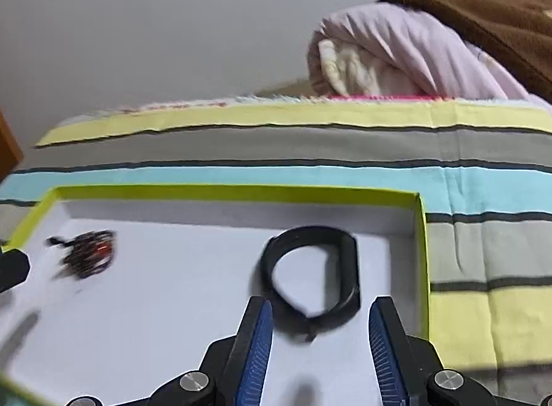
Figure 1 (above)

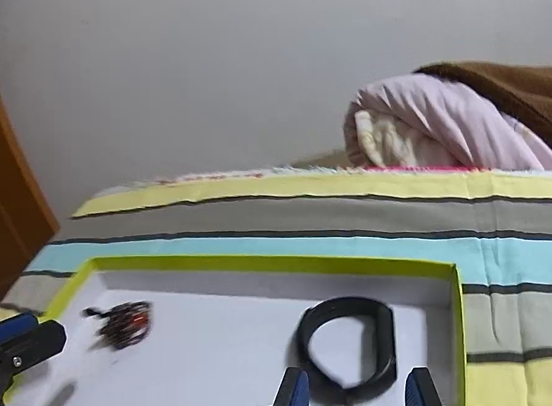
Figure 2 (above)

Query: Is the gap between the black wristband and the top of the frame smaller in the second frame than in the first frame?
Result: No
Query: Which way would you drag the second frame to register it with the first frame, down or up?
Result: Up
